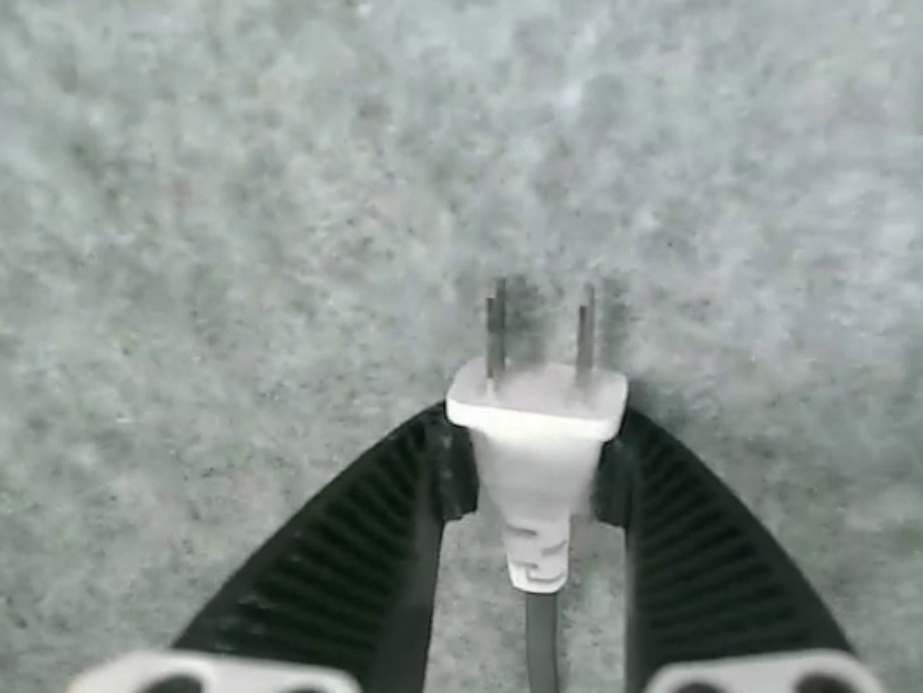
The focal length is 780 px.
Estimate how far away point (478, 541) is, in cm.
13.0
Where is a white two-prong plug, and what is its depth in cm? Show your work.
Position in the image: (534, 414)
Edge pixels: (445, 401), (599, 455)
Size in pixels = sqrt((599 - 445)^2 + (455 - 401)^2) = 163 px
Physical size: about 2.3 cm
Depth = focal length * physical size / size in pixels = 780 * 2.3 / 163 = 11.0 cm
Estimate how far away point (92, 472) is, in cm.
13.2
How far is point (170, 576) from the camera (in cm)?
14.2
